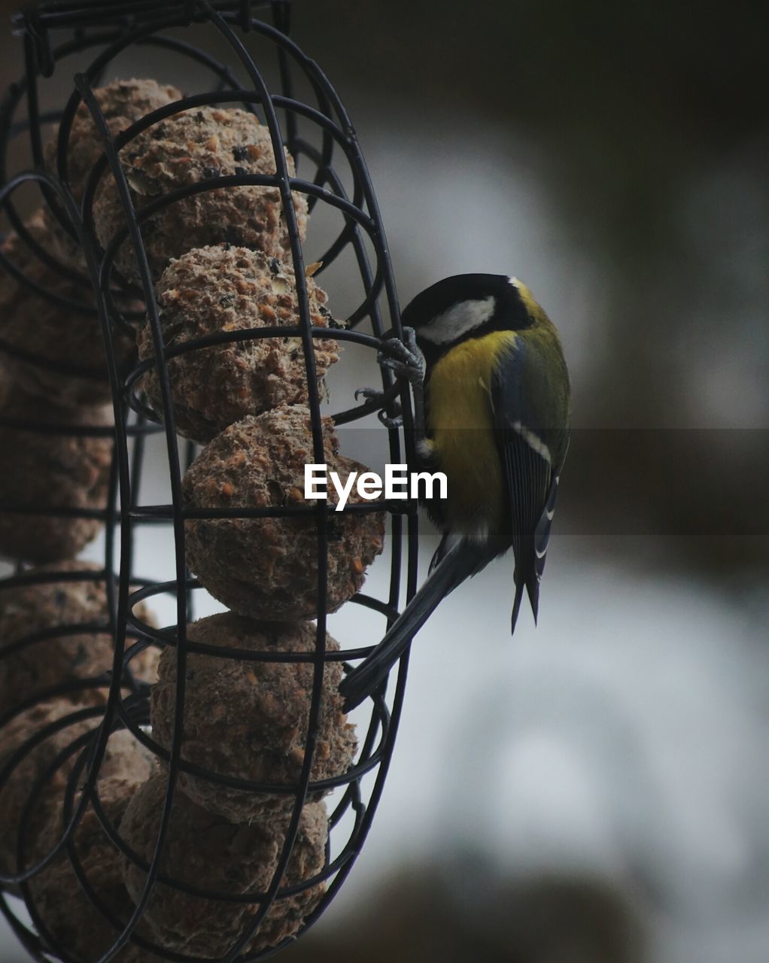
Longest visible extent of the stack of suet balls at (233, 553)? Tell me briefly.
Best guess, 8.5in.
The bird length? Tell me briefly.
It measures roughly 5.5in.
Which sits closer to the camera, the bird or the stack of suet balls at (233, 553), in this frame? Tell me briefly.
Closer: the stack of suet balls
